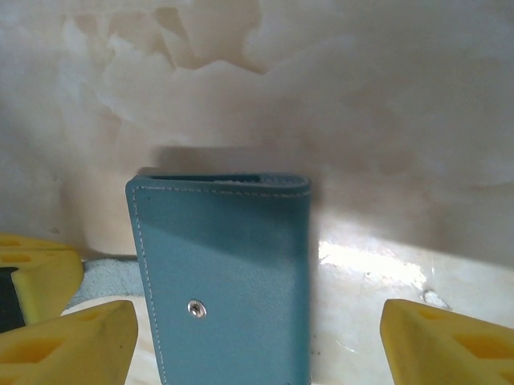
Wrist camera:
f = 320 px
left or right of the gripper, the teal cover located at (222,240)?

Easy: left.

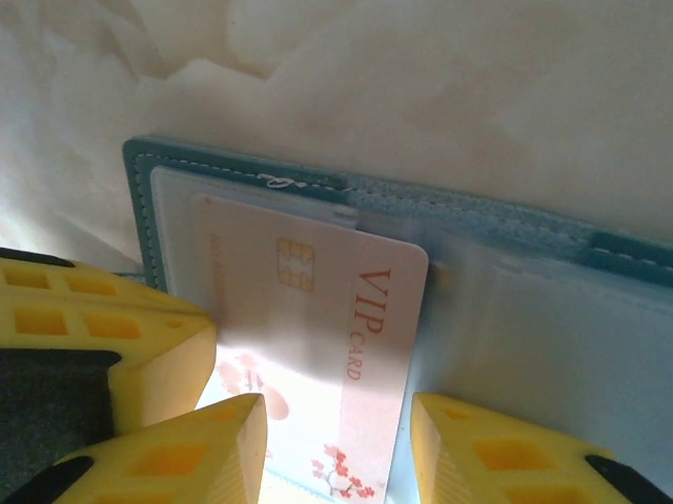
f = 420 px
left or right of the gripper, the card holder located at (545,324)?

Easy: right.

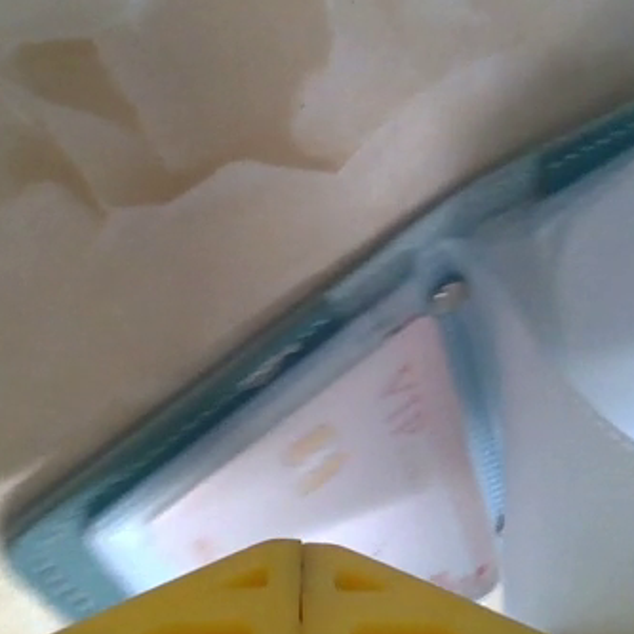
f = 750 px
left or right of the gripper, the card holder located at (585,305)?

Easy: right.

